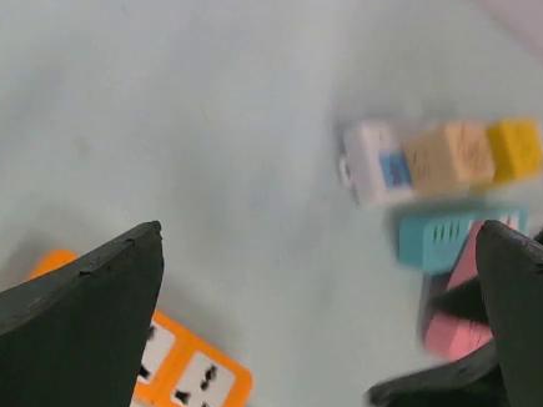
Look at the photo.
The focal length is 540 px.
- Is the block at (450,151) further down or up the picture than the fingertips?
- up
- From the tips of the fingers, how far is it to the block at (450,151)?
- 34.2 cm
